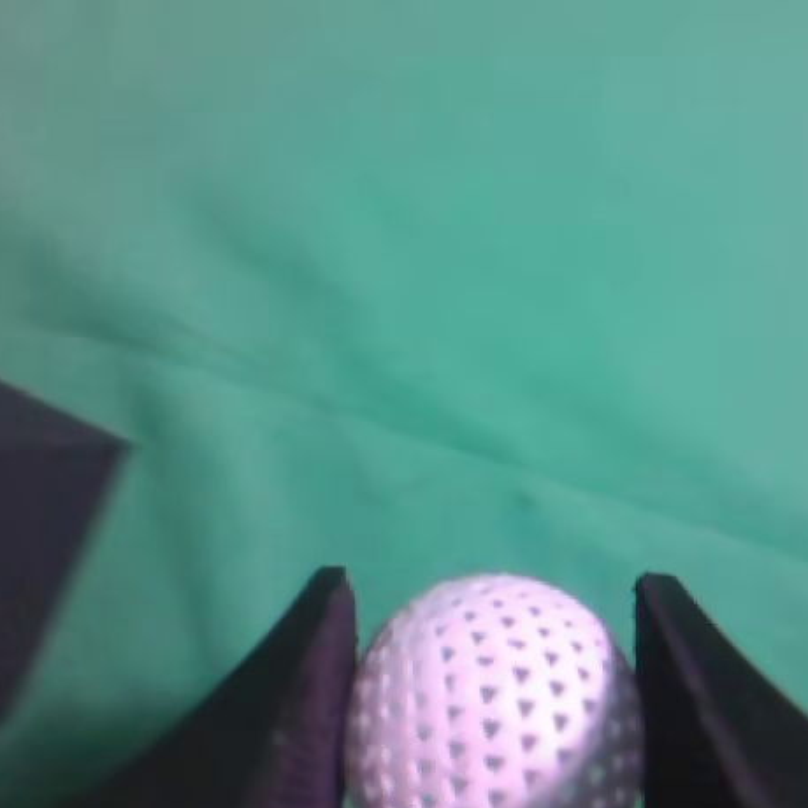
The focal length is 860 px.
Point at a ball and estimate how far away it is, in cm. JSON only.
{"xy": [494, 712], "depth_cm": 9.8}
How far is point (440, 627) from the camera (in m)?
0.105
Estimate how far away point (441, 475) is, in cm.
24.6
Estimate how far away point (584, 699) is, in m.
0.100
